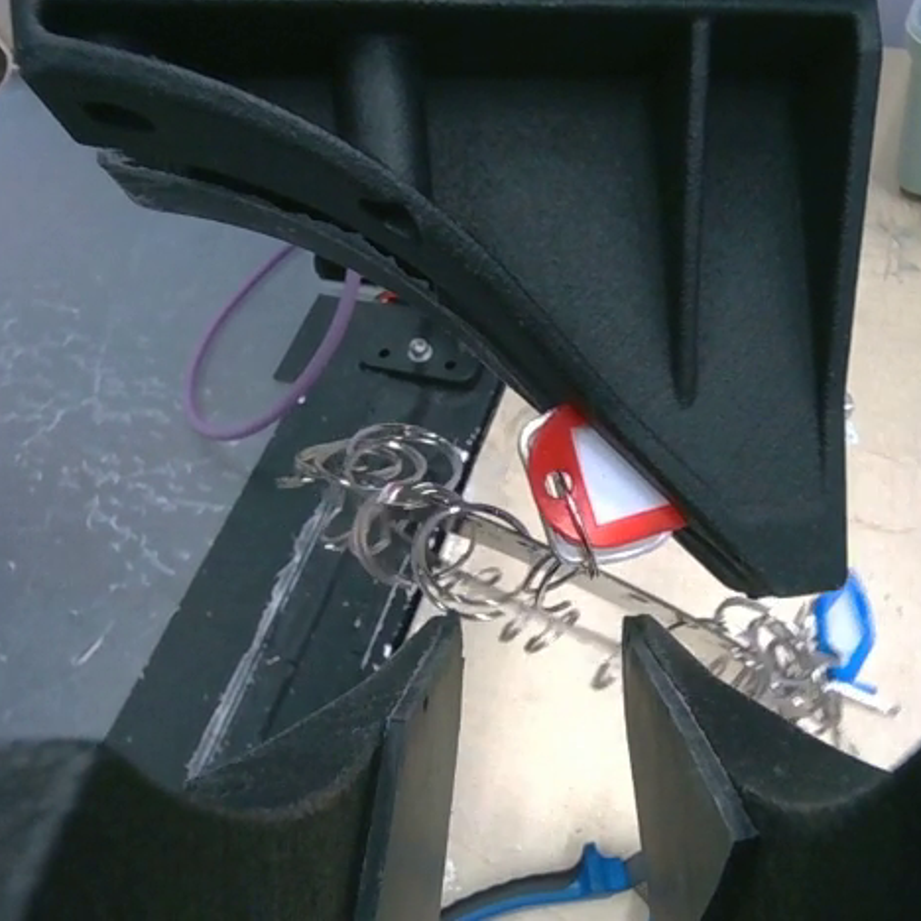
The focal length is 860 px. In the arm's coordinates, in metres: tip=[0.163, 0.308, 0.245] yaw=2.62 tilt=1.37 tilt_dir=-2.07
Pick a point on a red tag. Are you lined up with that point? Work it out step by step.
Red tag: at (597, 498)
Where the gripper would land if it went straight down: (542, 611)
Error right in the picture ≈ 0.012 m
Error up in the picture ≈ 0.003 m
Picture right, in the arm's axes = (cos(yaw), sin(yaw)) = (cos(2.62), sin(2.62)) = (-0.867, 0.498)
Picture up, in the arm's axes = (-sin(yaw), cos(yaw)) = (-0.498, -0.867)
Move = error right · picture right + error up · picture up = 0.012 · (-0.867, 0.498) + 0.003 · (-0.498, -0.867) = (-0.012, 0.003) m
New position = tip + move = (0.163, 0.308) + (-0.012, 0.003) = (0.151, 0.311) m
Length of the move = √((-0.012)² + 0.003²) = 0.012 m
Lined up (within 0.02 m)? 0.012 < 0.02, so yes
